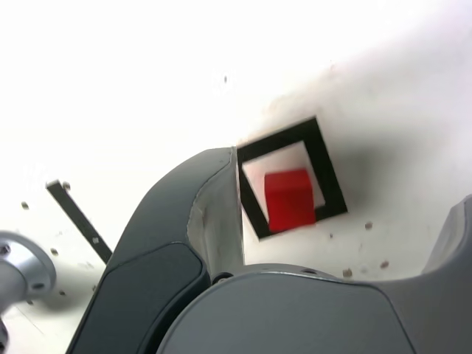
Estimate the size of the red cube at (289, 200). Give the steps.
Real size ~ 5.3 cm
Endpoints: (286, 171), (293, 228)
Apparent size = sqrt((293 - 286)**2 + (228 - 171)**2) = 57 px
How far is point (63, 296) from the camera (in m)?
0.382
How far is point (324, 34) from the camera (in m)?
0.225
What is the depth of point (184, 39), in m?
0.237
